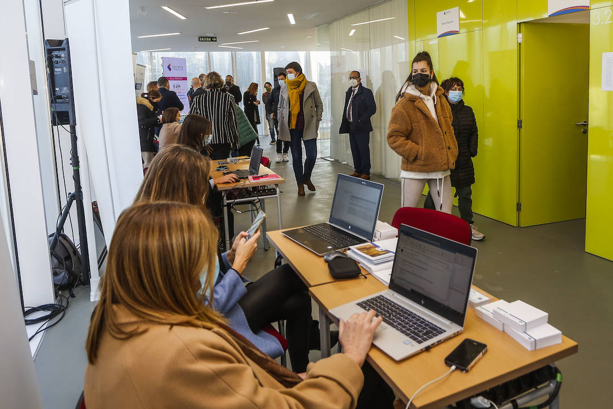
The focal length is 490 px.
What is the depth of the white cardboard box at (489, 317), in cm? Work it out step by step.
Edge pixels: (475, 308), (503, 330)
True size: about 11.9 cm
Size in the image = sqrt((503 - 475)^2 + (330 - 308)^2) = 36 px
Depth = focal length * true size / size in the image = 490 * 11.9 / 36 = 162.0 cm
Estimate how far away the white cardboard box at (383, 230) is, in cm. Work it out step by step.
Edge pixels: (375, 230), (397, 230)
True size: about 11.5 cm
Size in the image = 397 - 375 = 22 px
Depth = focal length * true size / size in the image = 490 * 11.5 / 22 = 256.1 cm
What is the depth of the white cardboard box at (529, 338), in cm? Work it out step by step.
Edge pixels: (509, 335), (561, 332)
True size: about 15.8 cm
Size in the image = sqrt((561 - 509)^2 + (335 - 332)^2) = 52 px
Depth = focal length * true size / size in the image = 490 * 15.8 / 52 = 148.9 cm
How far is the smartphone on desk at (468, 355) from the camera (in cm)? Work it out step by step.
Edge pixels: (479, 341), (453, 368)
True size: about 10.7 cm
Size in the image = sqrt((479 - 453)^2 + (368 - 341)^2) = 37 px
Depth = focal length * true size / size in the image = 490 * 10.7 / 37 = 141.7 cm
